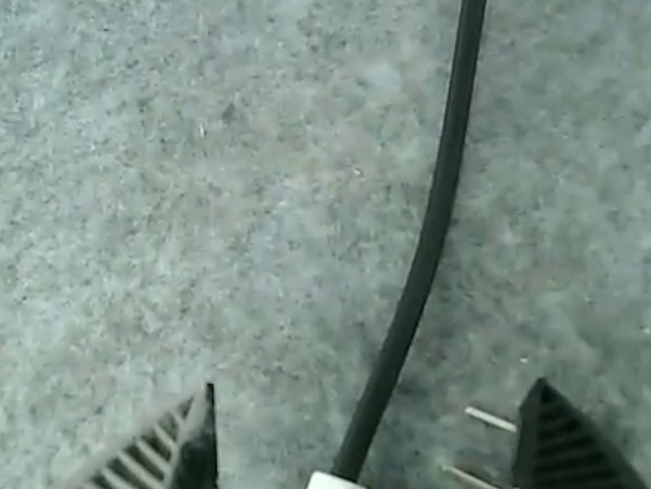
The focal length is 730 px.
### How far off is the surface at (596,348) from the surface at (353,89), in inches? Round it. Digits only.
3

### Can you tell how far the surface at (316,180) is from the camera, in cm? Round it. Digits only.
18

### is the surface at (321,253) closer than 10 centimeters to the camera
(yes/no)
No

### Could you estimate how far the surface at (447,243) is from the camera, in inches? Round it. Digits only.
7

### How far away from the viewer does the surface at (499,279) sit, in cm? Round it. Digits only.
16

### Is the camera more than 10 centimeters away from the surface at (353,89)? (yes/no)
Yes

